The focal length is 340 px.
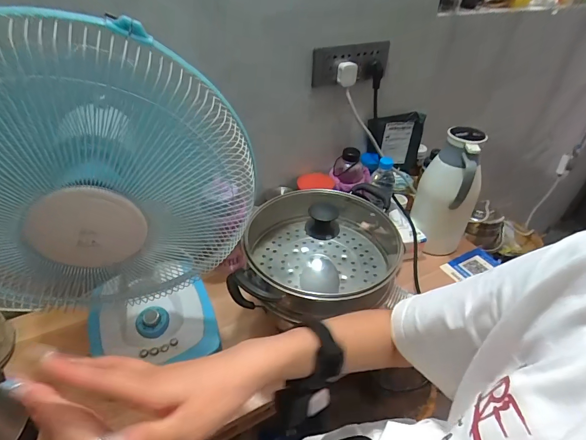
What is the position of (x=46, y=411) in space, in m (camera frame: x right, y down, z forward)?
(-0.184, 0.143, 0.256)

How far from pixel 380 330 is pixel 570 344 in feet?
0.66

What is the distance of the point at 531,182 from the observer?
158.2 cm

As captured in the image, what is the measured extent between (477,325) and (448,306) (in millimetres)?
35

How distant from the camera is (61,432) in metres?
0.25

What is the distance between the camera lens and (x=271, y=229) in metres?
0.72

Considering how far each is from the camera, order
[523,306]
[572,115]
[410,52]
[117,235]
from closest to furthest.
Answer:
[523,306]
[117,235]
[410,52]
[572,115]

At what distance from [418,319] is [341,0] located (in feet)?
1.83

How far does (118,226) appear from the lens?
1.336 feet

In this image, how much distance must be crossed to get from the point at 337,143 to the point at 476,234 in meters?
0.56

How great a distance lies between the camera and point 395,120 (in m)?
0.87

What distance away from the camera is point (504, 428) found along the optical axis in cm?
20.2

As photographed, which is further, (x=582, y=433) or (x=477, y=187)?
(x=477, y=187)

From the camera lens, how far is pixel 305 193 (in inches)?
27.13

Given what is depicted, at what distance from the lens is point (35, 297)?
525mm

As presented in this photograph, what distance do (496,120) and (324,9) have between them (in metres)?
0.93

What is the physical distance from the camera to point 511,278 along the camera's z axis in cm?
26.5

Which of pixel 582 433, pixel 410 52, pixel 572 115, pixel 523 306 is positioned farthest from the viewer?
pixel 572 115

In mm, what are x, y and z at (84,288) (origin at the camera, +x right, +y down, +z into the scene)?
(-338, 111, 557)

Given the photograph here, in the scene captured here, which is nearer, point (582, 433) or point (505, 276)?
point (582, 433)

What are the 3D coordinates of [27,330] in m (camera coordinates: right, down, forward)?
(-0.537, 0.224, 0.695)

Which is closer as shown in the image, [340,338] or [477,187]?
[340,338]

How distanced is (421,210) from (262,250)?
0.46 m
